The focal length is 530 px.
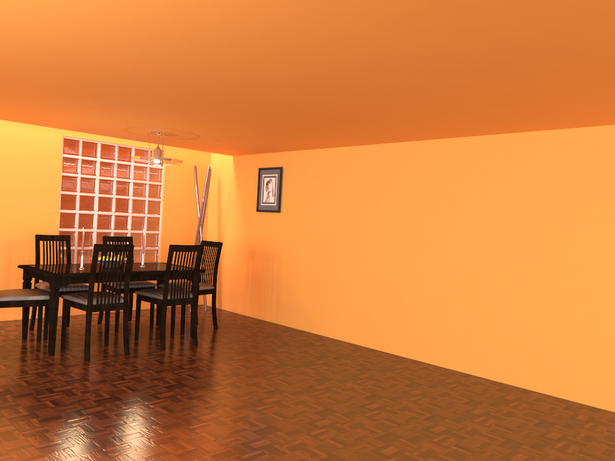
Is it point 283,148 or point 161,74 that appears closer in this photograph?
point 161,74

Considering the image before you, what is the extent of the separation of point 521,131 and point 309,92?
162 centimetres

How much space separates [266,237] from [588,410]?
3.26 m

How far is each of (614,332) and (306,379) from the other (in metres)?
1.90

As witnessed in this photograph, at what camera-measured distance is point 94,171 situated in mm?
5268

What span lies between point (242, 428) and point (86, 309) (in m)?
1.68

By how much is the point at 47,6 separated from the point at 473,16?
1425 mm

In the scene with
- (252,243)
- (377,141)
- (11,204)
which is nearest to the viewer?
(377,141)

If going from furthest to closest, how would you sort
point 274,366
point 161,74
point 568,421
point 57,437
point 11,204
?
point 11,204, point 274,366, point 568,421, point 161,74, point 57,437

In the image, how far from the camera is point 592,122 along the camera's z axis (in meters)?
3.18

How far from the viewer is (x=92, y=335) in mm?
4386

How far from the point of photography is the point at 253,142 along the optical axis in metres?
4.77

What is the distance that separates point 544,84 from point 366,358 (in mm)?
2440

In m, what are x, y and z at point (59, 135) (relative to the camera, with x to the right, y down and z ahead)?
(-2.33, -0.89, 5.00)

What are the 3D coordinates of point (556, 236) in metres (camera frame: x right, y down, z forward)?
(1.60, 0.04, 3.43)

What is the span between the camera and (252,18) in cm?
182

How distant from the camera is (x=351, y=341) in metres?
4.62

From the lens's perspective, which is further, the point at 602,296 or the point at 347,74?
the point at 602,296

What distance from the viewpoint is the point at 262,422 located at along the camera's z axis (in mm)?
2695

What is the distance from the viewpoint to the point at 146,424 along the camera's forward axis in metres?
2.60

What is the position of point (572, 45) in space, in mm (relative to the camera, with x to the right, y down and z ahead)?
(951, -665, 1911)

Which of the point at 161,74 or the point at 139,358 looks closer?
the point at 161,74

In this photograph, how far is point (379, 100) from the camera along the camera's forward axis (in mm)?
2913
